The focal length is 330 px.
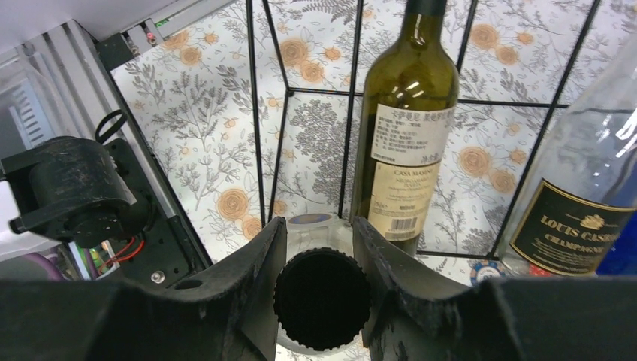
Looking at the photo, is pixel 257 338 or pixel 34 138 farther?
pixel 34 138

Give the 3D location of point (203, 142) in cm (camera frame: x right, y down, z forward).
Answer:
(-15.3, -5.4, 42.0)

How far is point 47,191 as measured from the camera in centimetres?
26.0

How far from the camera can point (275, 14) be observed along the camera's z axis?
46.2cm

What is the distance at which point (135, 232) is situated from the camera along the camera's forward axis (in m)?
0.37

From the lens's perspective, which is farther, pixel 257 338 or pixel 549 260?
pixel 549 260

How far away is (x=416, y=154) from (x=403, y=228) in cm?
7.4

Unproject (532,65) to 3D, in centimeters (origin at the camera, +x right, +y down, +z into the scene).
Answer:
(28.4, -16.0, 43.2)

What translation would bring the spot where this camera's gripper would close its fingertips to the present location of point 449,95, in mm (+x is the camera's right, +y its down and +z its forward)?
(94, -83, 87)

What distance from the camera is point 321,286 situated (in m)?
0.11

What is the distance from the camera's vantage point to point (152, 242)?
383 mm

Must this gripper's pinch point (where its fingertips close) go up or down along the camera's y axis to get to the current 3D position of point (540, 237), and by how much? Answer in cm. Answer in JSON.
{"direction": "down", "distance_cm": 3.0}

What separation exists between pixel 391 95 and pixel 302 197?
196mm

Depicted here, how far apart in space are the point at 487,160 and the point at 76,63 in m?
0.57

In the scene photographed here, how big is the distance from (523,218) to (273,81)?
0.34 meters

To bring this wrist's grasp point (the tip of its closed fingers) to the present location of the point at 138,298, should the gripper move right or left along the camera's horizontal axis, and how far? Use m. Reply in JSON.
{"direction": "left", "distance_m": 0.020}

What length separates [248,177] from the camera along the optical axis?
407 millimetres

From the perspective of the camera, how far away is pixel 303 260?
0.10 metres

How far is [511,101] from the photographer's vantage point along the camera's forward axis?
0.42 meters

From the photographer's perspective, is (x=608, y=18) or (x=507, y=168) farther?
(x=608, y=18)

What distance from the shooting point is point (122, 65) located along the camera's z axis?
45.1 centimetres

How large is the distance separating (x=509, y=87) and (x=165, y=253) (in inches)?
18.94

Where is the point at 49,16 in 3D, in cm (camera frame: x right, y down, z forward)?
(-38.5, -23.6, 45.5)

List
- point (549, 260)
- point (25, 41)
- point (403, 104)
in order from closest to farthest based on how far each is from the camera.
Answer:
point (403, 104) → point (549, 260) → point (25, 41)

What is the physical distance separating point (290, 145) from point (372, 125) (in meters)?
0.18

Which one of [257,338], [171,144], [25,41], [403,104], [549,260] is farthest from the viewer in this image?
[25,41]

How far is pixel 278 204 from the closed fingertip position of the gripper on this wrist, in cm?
25.5
